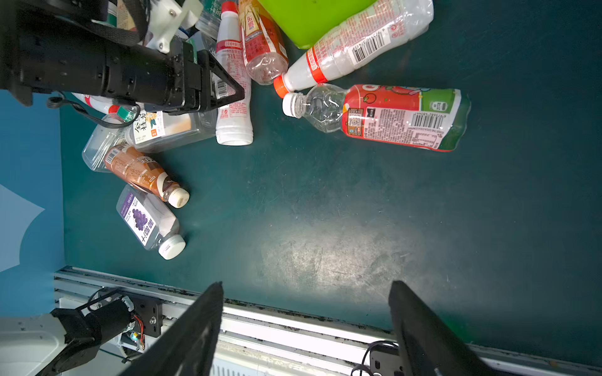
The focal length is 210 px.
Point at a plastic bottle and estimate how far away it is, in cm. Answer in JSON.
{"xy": [402, 115], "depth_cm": 22.1}
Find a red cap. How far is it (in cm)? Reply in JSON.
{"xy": [279, 82], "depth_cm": 30.7}
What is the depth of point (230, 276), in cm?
37.5
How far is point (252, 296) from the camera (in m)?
0.359
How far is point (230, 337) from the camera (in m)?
0.375
